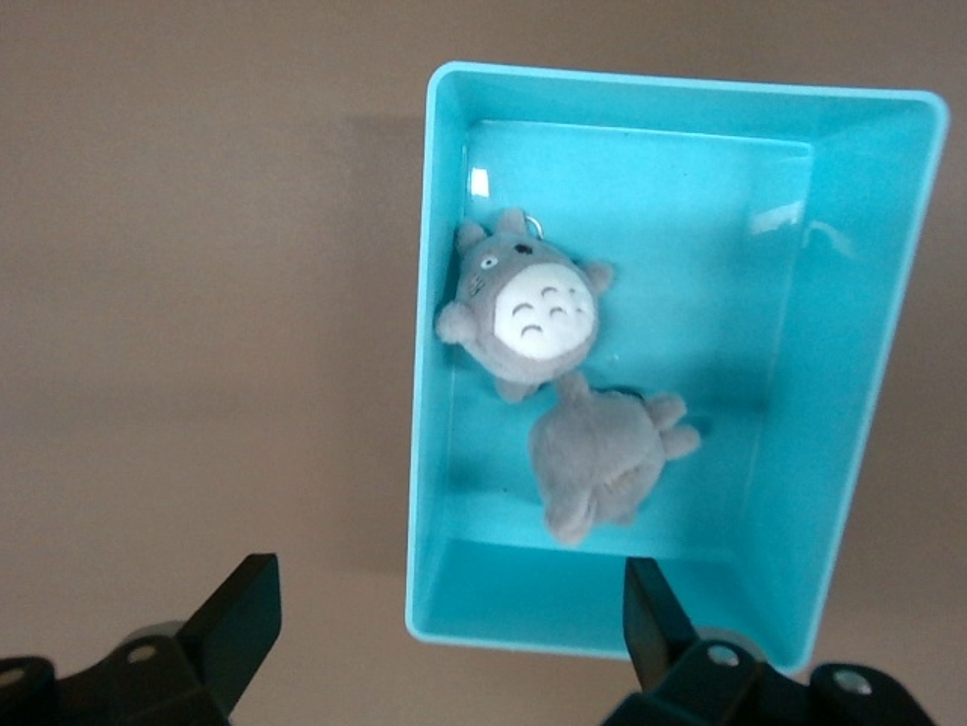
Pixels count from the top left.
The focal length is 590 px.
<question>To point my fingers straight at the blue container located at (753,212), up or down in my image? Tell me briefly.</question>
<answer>Move up in the image.</answer>
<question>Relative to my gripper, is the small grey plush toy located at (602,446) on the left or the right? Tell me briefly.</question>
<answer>Looks like right.</answer>
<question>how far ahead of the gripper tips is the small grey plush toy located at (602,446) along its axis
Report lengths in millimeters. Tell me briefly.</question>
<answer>Around 191 mm to go.</answer>
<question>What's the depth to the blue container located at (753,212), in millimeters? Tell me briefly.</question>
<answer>377 mm or so.</answer>
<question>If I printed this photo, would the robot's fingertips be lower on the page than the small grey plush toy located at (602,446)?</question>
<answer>Yes.</answer>
